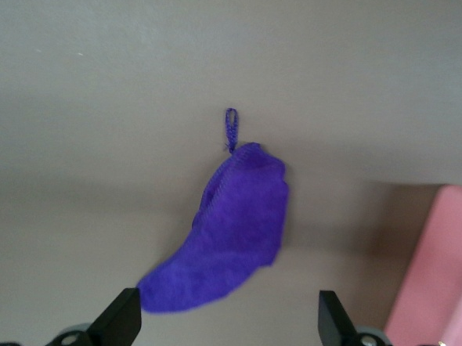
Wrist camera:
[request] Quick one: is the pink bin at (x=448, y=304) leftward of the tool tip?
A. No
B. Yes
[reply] A
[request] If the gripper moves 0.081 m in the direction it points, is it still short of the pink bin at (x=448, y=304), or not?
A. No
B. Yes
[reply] B
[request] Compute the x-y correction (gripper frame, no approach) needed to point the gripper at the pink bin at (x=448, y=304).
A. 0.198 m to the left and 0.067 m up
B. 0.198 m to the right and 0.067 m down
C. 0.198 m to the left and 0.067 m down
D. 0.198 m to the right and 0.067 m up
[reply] B
